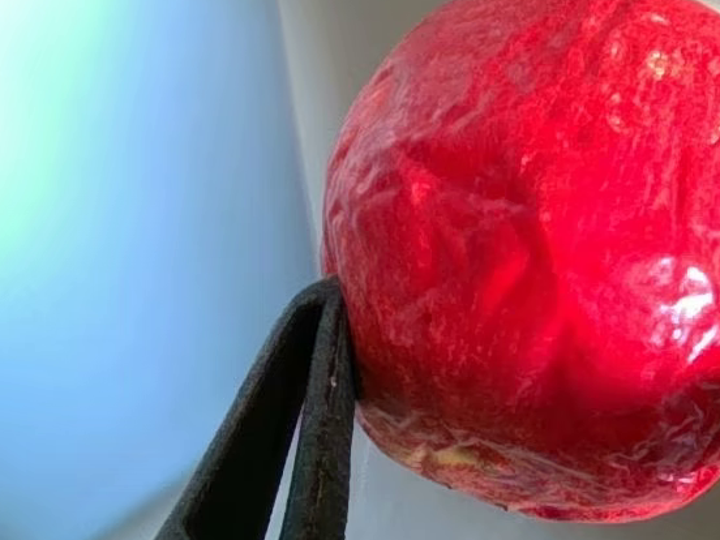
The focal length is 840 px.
depth at point <603, 467> - 10 centimetres
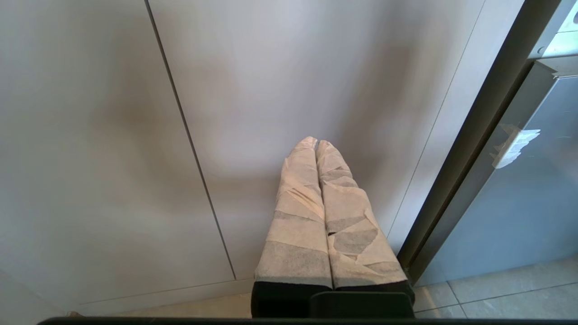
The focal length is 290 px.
depth at point <367, 141> - 57 centimetres
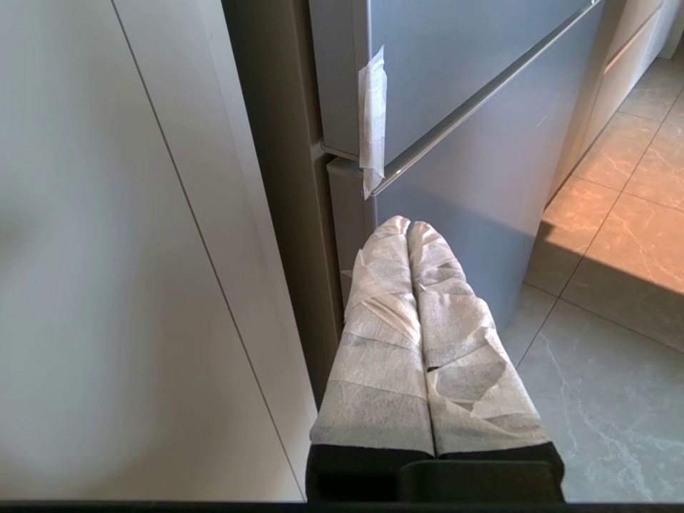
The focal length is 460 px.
depth at point <155, 194> - 29 centimetres
